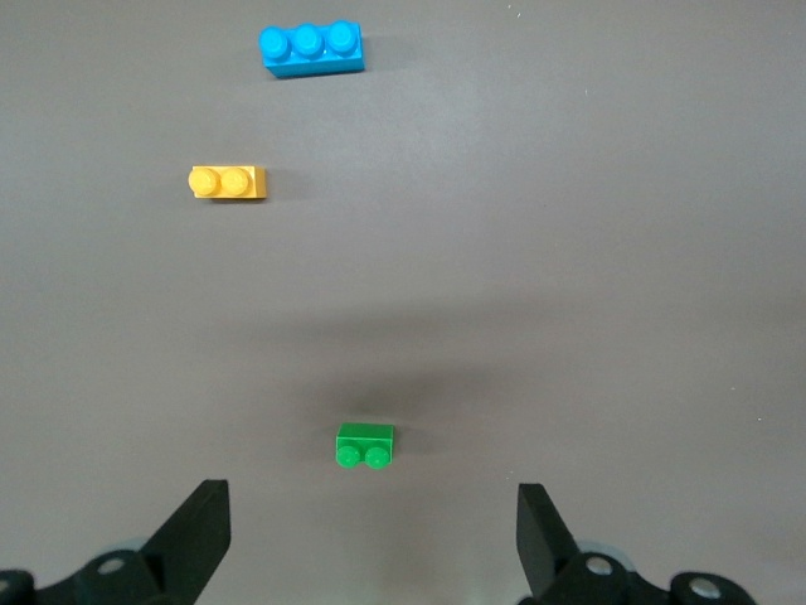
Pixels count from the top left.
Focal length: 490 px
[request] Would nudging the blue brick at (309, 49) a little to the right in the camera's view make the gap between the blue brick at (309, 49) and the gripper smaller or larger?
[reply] smaller
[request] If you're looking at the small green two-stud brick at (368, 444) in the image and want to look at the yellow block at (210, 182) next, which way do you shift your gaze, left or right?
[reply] left
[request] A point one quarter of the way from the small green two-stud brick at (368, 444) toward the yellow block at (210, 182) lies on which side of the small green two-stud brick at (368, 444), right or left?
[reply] left
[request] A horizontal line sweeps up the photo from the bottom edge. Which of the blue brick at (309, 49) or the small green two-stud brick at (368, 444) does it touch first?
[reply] the small green two-stud brick
